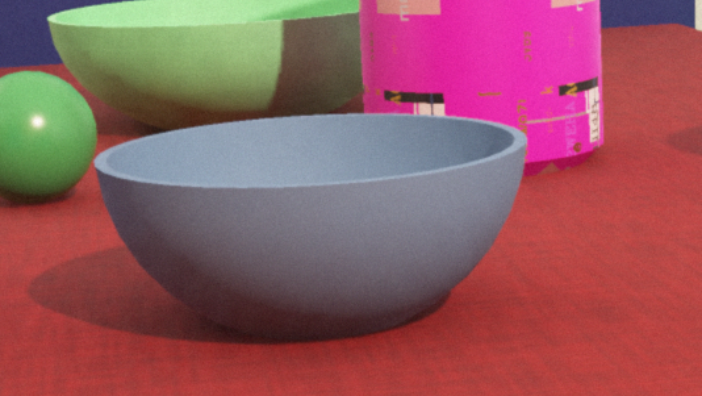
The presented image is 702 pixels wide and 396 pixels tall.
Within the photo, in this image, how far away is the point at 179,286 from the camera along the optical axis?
1.417ft

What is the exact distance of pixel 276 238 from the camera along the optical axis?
0.408 metres

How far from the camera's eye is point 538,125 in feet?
2.061

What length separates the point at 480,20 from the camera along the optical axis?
2.028 ft

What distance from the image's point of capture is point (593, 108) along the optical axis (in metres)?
0.646

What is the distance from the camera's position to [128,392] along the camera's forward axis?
40.5 centimetres

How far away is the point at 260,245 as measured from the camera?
41.0cm

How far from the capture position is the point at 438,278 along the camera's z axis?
16.92 inches

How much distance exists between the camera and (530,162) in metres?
0.630

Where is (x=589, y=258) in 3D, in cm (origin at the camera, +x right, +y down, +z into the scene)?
(6.6, 1.7, 50.9)

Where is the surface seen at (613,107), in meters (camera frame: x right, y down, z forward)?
(0.113, -0.039, 0.785)
